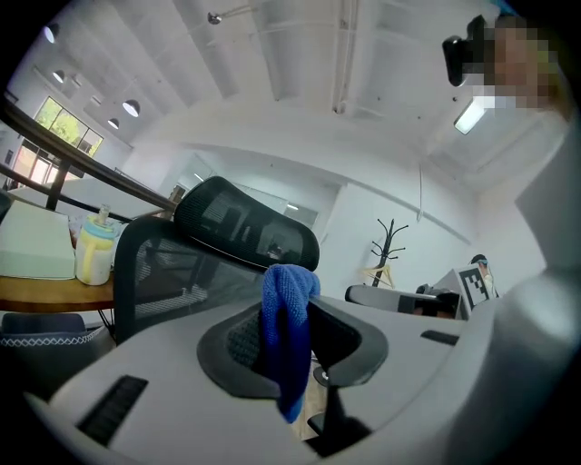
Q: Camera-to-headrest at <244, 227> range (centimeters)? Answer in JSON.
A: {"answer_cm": 32}
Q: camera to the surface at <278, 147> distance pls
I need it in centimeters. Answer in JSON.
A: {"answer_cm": 177}
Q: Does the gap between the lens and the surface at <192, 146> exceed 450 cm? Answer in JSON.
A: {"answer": false}
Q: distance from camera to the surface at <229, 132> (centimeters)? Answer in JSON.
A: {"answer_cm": 200}
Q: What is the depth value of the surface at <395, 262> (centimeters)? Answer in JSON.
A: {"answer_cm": 130}
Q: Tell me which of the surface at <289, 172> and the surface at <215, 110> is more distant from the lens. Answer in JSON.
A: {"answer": "surface at <289, 172>"}
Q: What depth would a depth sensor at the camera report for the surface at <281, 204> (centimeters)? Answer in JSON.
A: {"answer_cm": 370}
